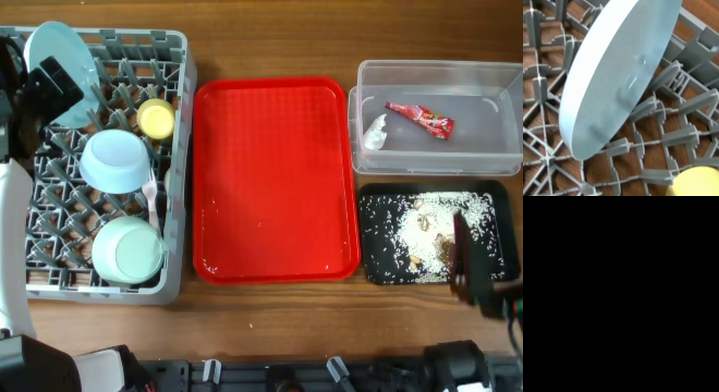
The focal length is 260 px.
I'd like the distance from the camera to the plate located at (622, 61). Roughly is fine. Don't use digits.
Twenty-eight centimetres.

What distance separates pixel (535, 123) from the camera? Roughly is fine. Don't use digits.
Thirty-one centimetres.

Which one is farther, camera-wise: pixel (539, 67) or pixel (697, 14)?
Pixel (697, 14).

Is it the case that pixel (665, 166) is closer to the camera than pixel (599, 104)?
No.

How far into the scene is pixel (637, 32), counting from the camera? Roughly is fine. Don't use digits.
Twenty-six centimetres.

At what distance from the camera does pixel (705, 71) appear? Roughly is fine. Don't use digits.
Thirty-five centimetres.

Please determine how far apart the plate located at (622, 61) and pixel (665, 166) are. Roughly is fine. Don't use digits.
Fifteen centimetres.

How much distance lies between pixel (637, 32) and pixel (705, 71), point to point? Roughly is fine. Don't use digits.
Fourteen centimetres.

